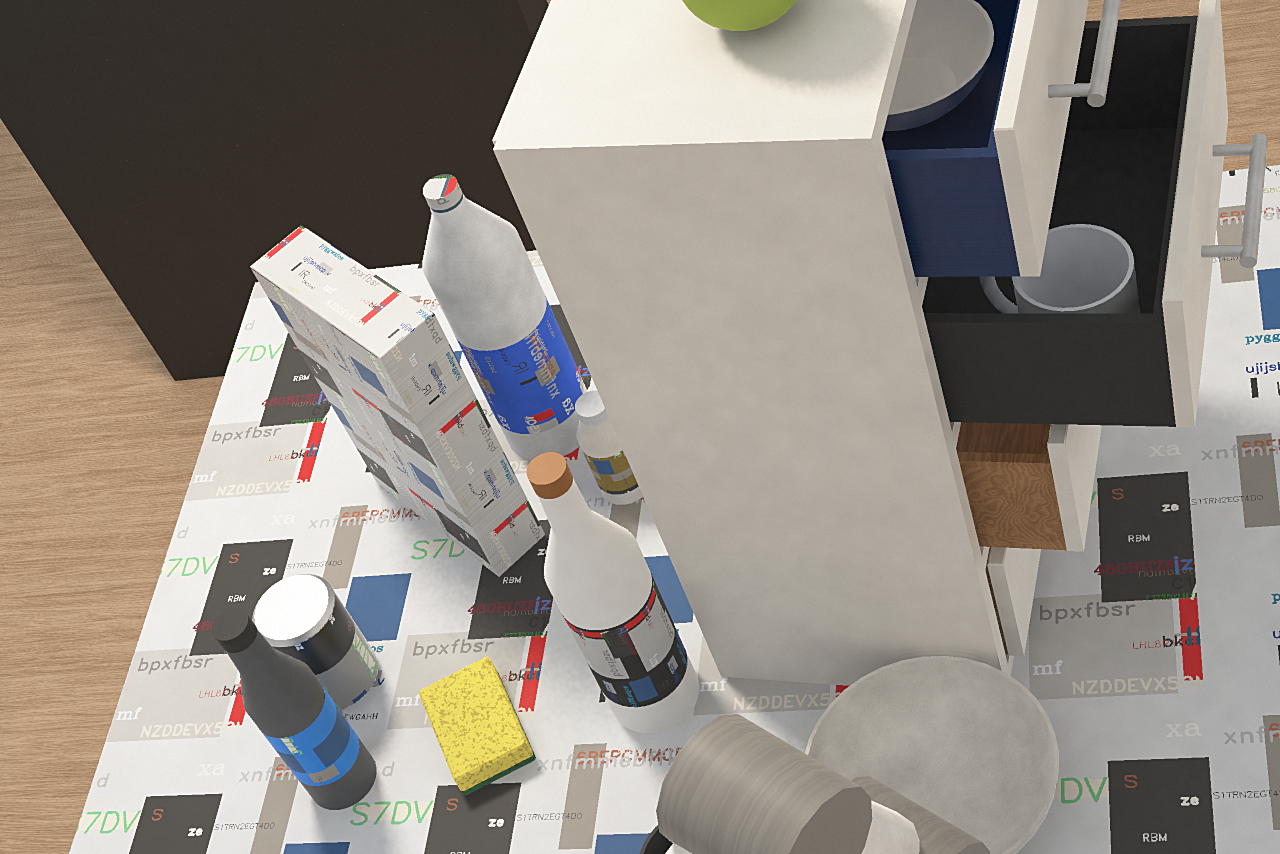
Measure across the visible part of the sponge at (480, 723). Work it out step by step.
Real size ≈ 6.8 cm
Endpoints: (439, 742), (513, 709)
Size in the image = √((513 − 439)² + (742 − 709)²) = 81 px
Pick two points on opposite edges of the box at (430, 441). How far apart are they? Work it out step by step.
Real size ≈ 34.7 cm
Endpoints: (305, 228), (505, 569)
Size in the image = √((505 − 305)² + (569 − 228)²) = 395 px
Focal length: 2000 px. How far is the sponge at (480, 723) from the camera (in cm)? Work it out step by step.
Depth = focal length × real size ÷ size in the image = 2000 × 6.8 ÷ 81 = 167.9 cm
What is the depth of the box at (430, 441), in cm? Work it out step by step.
Depth = focal length × real size ÷ size in the image = 2000 × 34.7 ÷ 395 = 175.7 cm
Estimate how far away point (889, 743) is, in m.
1.555
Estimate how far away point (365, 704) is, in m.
1.733
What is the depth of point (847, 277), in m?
1.234
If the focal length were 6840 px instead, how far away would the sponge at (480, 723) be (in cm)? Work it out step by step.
Depth = focal length × real size ÷ size in the image = 6840 × 6.8 ÷ 81 = 574.2 cm
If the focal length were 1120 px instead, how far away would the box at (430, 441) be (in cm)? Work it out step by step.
Depth = focal length × real size ÷ size in the image = 1120 × 34.7 ÷ 395 = 98.4 cm
